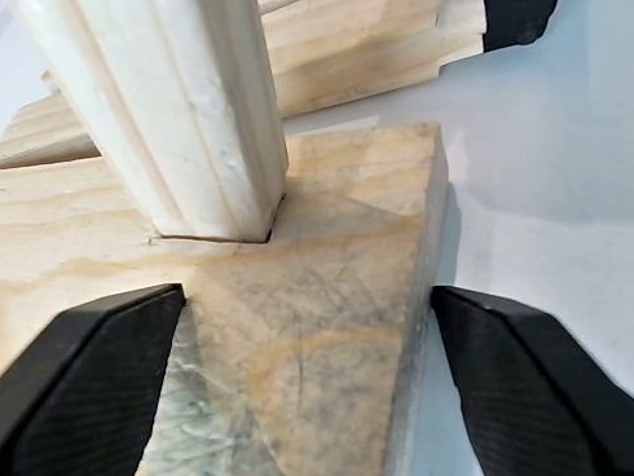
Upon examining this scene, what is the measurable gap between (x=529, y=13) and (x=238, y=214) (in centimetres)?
11.9

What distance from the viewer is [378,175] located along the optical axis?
0.10m

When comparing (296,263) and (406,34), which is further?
(406,34)

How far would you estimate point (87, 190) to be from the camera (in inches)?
5.58

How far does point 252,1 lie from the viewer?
0.08 metres

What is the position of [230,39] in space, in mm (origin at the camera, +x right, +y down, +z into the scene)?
(-16, -37, 76)

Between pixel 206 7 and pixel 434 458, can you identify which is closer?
pixel 206 7

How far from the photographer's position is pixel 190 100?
7.9 cm

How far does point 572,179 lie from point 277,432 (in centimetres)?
11.0

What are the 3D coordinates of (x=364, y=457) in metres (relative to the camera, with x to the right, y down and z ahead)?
(0.009, 0.040, 0.069)

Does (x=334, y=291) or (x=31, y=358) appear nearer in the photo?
(x=31, y=358)

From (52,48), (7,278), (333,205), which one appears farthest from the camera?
(7,278)

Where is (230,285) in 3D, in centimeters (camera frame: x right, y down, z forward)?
(-2.2, 1.2, 9.7)

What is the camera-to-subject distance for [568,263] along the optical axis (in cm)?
10.8

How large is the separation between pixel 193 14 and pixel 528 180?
0.10m

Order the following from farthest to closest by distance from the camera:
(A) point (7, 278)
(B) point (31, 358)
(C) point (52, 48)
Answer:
(A) point (7, 278) > (C) point (52, 48) > (B) point (31, 358)

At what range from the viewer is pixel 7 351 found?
0.374ft

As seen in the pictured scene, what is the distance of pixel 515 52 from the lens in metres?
0.15

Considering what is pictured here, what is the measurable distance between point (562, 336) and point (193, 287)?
81 millimetres

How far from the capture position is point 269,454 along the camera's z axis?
74 mm

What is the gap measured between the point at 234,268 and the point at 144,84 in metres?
0.04

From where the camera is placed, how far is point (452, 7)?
145 millimetres
